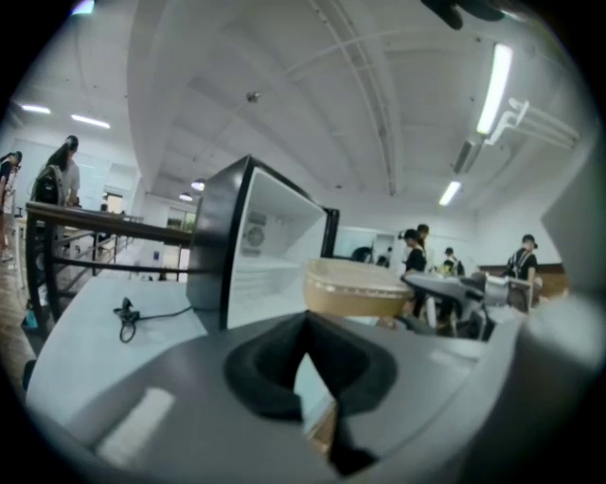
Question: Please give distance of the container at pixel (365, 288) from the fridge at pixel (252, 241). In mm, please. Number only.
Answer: 456

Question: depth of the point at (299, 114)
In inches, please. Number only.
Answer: 78.9

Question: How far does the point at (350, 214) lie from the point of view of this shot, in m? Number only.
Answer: 4.724

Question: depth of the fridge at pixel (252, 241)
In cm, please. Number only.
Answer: 51.7

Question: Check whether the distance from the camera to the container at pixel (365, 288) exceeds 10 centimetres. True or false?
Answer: True

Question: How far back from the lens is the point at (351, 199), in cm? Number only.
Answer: 470.7

